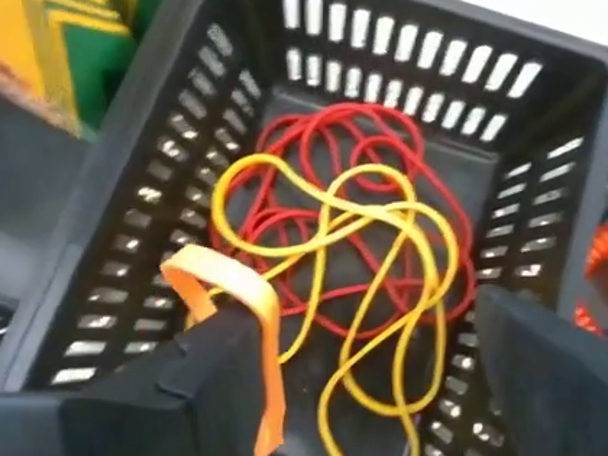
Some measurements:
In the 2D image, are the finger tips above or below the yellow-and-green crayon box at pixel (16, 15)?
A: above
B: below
B
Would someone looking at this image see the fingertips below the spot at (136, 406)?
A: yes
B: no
B
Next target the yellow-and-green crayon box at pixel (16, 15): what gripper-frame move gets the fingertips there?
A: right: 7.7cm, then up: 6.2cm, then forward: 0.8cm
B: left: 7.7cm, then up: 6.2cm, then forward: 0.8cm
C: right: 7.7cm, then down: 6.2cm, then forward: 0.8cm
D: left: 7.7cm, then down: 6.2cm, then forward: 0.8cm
B
